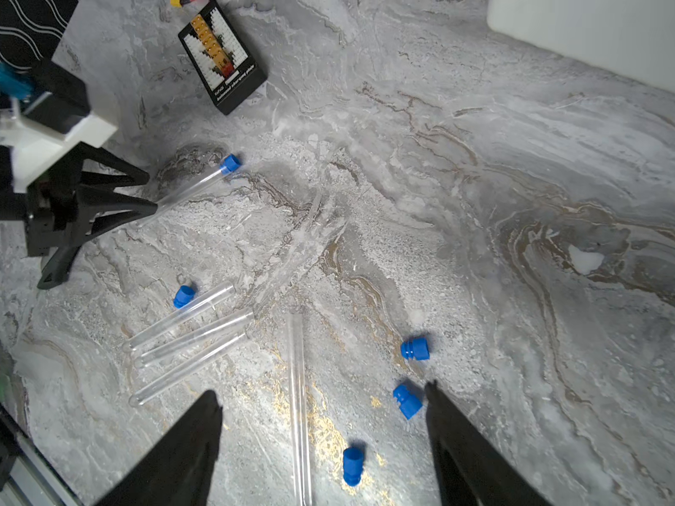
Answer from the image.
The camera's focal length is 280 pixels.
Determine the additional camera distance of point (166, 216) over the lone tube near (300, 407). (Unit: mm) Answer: approximately 81 millimeters
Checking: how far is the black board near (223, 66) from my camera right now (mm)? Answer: approximately 324 millimeters
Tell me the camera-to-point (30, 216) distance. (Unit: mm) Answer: approximately 227 millimeters
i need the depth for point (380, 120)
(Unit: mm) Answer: approximately 283 millimeters
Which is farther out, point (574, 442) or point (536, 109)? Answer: point (536, 109)
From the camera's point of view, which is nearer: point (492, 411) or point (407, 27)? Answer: point (492, 411)
